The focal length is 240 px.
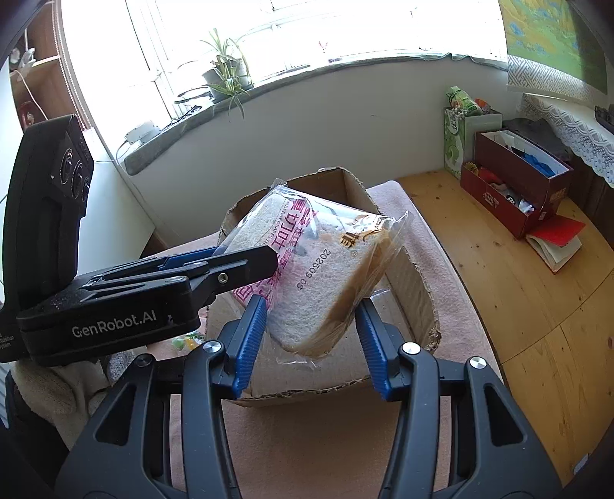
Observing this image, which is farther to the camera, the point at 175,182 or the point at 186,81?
the point at 186,81

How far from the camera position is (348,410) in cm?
15.3

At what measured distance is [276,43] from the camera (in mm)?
979

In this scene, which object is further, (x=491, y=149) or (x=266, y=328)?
(x=491, y=149)

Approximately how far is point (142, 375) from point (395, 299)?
0.684 feet

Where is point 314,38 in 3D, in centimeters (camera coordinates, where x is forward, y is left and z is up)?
(96.8, -3.2, 115.3)

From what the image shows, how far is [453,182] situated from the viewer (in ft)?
2.297

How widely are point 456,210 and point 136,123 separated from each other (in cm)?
134.0

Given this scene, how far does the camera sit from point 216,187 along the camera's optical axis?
75.2 cm

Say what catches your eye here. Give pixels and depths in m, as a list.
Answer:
- cardboard box (415, 283): 0.167 m
- pink-covered table (307, 434): 0.145 m

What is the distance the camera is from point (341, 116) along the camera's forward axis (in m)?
0.643

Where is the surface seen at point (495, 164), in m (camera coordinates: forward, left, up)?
(0.513, -0.561, 0.233)

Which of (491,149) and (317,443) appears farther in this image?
(491,149)

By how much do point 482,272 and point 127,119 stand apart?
4.596ft

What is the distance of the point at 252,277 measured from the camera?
12.1 cm

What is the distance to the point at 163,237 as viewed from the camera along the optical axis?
87.8 centimetres

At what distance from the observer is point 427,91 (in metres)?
0.579

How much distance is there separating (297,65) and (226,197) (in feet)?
3.080
